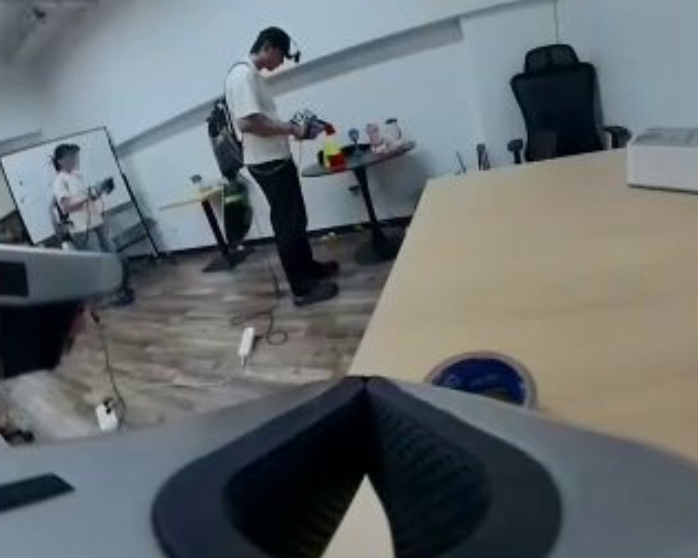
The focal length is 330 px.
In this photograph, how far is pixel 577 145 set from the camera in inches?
66.97

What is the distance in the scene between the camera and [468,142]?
218.9 cm

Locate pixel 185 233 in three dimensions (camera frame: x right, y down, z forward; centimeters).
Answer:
(-185.2, -46.5, 353.6)

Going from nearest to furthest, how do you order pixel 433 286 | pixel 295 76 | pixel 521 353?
pixel 521 353
pixel 433 286
pixel 295 76

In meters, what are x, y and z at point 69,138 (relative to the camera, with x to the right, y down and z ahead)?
(-3.042, -1.368, 2.782)

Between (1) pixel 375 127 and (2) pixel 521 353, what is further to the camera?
(1) pixel 375 127

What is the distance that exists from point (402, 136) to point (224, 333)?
186.4 centimetres

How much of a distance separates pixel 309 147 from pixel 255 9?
121.3 centimetres

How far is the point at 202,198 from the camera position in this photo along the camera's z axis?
9.003ft

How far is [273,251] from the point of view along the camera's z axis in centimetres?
308.6

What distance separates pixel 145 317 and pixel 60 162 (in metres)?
1.454

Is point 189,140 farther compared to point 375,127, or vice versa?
point 189,140

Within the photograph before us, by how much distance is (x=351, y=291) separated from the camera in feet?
6.759

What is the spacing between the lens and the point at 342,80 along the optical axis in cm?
225.2

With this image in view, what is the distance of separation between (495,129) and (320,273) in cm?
158.0

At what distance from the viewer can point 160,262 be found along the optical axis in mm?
3825

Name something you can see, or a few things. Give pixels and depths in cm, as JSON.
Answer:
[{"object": "roll", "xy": [484, 381], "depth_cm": 28.7}]

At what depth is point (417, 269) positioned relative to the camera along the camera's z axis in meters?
0.527
